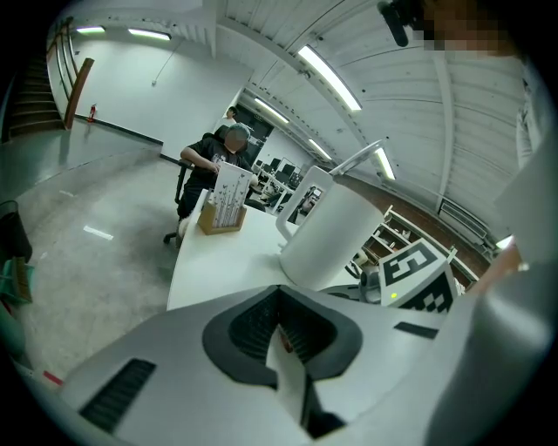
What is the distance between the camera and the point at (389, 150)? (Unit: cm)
230.0 centimeters, roughly.
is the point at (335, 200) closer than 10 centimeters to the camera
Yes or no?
No
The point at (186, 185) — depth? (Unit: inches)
The camera is 30.7 inches from the point at (186, 185).
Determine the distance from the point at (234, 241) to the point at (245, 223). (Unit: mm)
Roughly 108 millimeters in a straight line.
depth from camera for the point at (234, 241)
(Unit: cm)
The camera is 28.2 centimeters from the point at (234, 241).
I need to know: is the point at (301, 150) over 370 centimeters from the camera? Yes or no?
Yes
